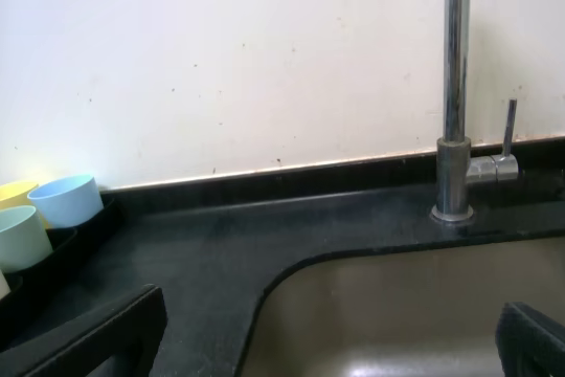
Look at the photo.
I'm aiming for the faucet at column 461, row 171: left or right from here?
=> Right.
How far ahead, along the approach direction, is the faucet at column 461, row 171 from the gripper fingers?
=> 294 millimetres.
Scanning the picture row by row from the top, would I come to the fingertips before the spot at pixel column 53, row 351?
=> Yes.
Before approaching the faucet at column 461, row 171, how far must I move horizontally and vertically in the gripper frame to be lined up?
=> Right 145 millimetres, then down 91 millimetres.
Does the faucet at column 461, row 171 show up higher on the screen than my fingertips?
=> Yes.
